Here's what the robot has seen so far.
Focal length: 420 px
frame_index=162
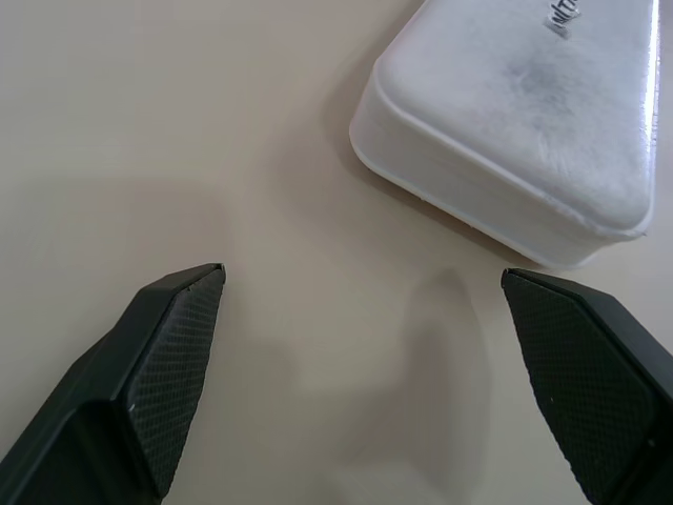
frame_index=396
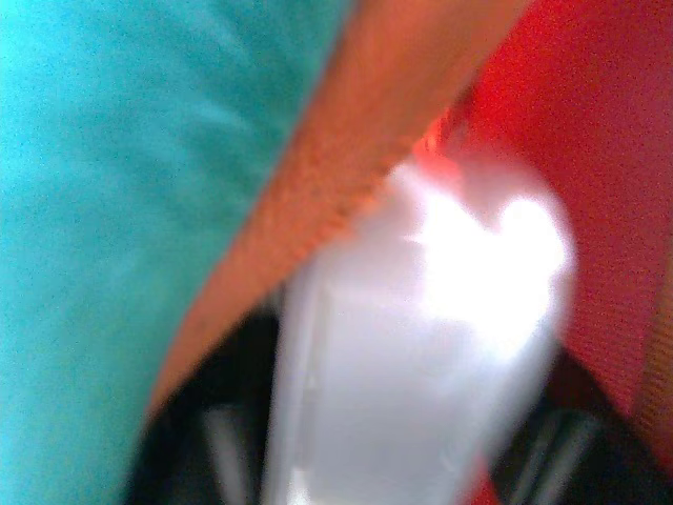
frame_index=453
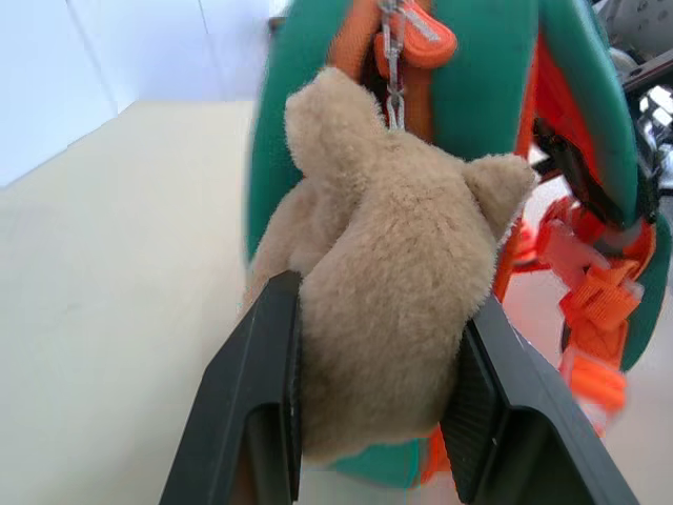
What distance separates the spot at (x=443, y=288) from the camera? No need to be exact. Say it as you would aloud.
Seven centimetres

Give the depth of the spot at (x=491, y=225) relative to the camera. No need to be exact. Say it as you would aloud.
Seven centimetres

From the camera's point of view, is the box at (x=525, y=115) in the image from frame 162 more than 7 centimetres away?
Yep

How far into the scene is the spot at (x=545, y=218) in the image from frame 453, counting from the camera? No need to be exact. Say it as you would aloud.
Twenty-two centimetres

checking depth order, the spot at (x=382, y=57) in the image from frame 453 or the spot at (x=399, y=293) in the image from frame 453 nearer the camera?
The spot at (x=399, y=293) in the image from frame 453

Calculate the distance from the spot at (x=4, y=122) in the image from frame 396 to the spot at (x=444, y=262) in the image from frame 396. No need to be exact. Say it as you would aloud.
Nine centimetres

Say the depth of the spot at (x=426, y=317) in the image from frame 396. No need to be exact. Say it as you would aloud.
Six centimetres

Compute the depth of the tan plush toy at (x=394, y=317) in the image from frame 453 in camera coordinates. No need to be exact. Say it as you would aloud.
Seven centimetres

